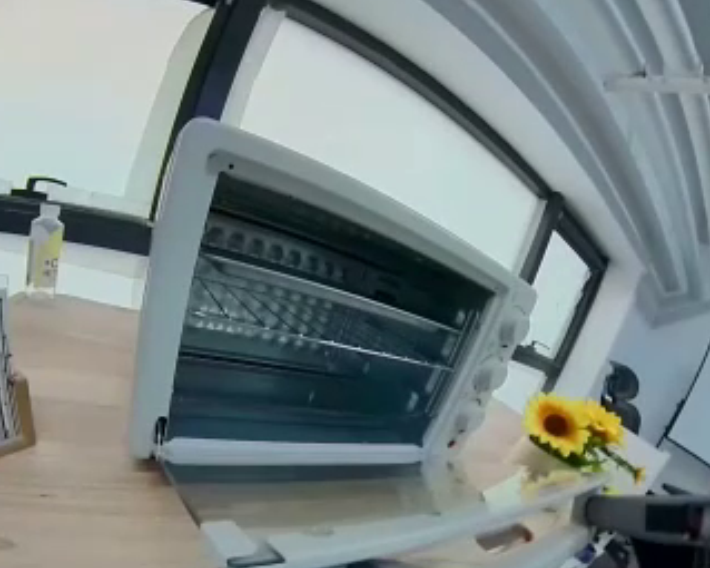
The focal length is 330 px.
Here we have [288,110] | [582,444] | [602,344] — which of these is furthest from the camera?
[602,344]

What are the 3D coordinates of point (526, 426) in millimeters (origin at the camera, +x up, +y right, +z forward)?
(-179, 241, 415)

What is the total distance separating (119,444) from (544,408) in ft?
1.723

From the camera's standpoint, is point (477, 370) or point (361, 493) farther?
point (477, 370)

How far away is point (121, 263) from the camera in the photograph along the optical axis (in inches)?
34.52

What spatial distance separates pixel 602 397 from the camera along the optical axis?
169.0 cm

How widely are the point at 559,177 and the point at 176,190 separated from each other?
6.211 ft

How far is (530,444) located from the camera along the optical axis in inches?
17.46

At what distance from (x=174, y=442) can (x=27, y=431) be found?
13.2cm

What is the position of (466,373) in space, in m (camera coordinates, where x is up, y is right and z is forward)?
(-0.099, 0.133, 0.383)

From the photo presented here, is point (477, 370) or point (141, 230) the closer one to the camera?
point (477, 370)

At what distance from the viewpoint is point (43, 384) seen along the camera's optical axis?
0.264 m

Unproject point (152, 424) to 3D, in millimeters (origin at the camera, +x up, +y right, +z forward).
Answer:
(-100, -153, 207)

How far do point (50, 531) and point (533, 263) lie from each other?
2032 mm

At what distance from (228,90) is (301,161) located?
89.4cm

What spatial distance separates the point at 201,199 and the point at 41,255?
1.973 ft

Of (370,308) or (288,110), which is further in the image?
(288,110)

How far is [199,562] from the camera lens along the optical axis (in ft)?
0.493

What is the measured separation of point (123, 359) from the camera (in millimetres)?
399

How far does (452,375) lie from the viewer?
1.279 feet

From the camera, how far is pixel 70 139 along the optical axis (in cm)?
79.3

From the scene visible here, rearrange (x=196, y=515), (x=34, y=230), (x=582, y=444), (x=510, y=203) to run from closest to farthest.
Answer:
(x=196, y=515)
(x=582, y=444)
(x=34, y=230)
(x=510, y=203)

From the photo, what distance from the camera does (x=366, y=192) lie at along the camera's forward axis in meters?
0.263
